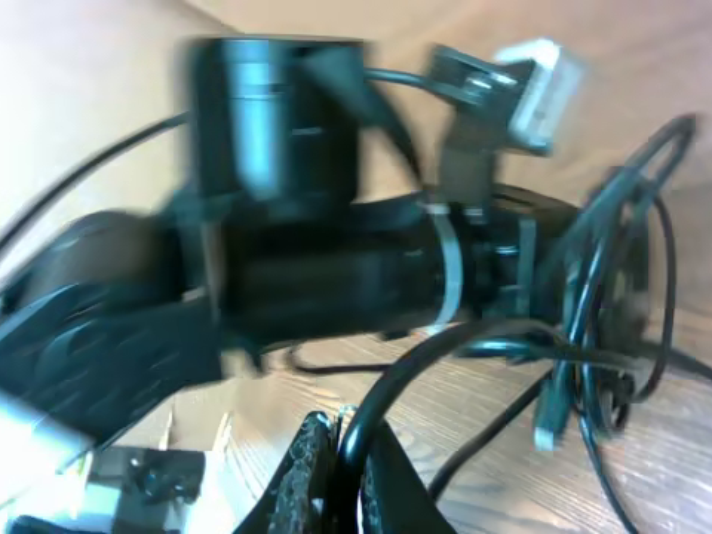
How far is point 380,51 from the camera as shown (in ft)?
2.59

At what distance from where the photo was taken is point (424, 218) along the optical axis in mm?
205

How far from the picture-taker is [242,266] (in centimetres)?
17.8

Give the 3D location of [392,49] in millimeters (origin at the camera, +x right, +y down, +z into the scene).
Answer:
(57, -343, 755)

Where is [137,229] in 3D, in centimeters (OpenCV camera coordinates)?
(-8.4, -1.5, 18.4)

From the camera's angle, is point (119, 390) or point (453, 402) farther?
point (453, 402)

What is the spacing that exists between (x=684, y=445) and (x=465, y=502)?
191 mm

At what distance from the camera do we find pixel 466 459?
0.43 metres

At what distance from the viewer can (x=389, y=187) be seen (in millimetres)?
654

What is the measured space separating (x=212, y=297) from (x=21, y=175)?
73.6 centimetres

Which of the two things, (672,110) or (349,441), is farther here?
(672,110)

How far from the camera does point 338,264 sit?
0.618 ft

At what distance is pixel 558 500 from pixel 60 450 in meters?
0.33

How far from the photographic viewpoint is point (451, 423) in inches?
17.84

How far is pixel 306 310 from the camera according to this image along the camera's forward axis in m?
0.19

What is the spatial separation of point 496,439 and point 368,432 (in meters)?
0.36

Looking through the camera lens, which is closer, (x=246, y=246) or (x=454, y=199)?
(x=246, y=246)
